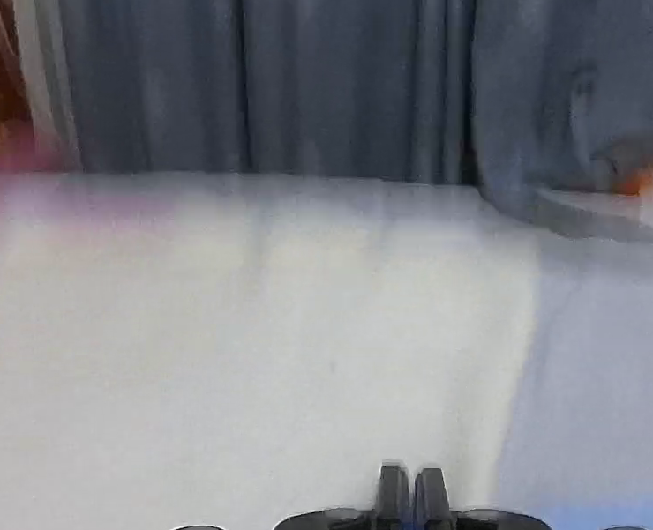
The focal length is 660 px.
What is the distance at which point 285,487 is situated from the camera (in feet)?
0.528

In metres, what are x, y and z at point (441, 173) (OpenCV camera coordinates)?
(0.198, -0.162, 1.123)

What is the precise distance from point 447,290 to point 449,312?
13 millimetres

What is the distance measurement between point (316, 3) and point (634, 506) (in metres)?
1.026

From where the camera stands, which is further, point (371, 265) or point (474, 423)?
point (371, 265)

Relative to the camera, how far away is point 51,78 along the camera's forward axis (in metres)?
1.204

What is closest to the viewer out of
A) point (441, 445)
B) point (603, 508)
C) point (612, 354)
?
point (603, 508)

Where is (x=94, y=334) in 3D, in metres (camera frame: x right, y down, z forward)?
(-0.082, 0.023, 0.220)

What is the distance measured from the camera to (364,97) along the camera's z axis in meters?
1.114

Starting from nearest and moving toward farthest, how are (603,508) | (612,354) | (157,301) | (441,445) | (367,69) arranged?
(603,508)
(441,445)
(612,354)
(157,301)
(367,69)

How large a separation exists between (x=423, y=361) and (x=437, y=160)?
95.8cm

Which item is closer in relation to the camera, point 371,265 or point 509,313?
point 509,313

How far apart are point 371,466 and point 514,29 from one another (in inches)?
36.51

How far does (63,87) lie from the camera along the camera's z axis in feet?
3.951

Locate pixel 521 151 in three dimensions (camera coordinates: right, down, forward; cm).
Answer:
(31.2, -18.9, 101.4)

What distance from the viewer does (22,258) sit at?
27.0cm

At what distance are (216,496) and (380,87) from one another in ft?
3.349

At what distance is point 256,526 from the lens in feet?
0.495

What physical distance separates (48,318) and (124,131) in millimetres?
1025

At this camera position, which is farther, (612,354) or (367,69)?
(367,69)

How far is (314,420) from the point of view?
0.589ft

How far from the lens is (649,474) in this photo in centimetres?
14.9

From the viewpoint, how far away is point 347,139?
1.152m
